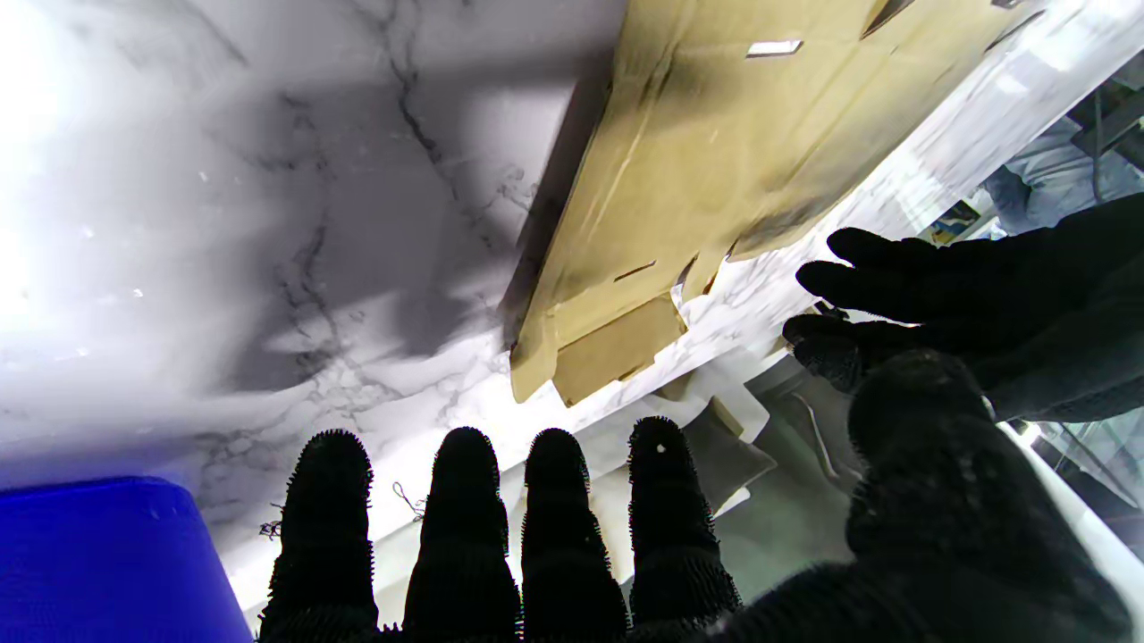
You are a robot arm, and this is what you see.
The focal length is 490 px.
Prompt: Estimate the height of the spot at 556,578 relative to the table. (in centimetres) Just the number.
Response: 9.0

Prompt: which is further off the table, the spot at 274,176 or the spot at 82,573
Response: spot at 82,573

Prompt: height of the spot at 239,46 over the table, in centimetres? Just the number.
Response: 0.0

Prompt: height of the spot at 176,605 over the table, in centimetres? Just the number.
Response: 4.3

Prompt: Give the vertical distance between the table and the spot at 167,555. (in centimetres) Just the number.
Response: 2.8

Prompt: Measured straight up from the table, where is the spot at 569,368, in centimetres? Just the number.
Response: 1.9

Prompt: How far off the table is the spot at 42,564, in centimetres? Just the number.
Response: 2.3

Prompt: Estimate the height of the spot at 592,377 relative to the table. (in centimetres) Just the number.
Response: 2.7

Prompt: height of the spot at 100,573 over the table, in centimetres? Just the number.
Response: 2.9

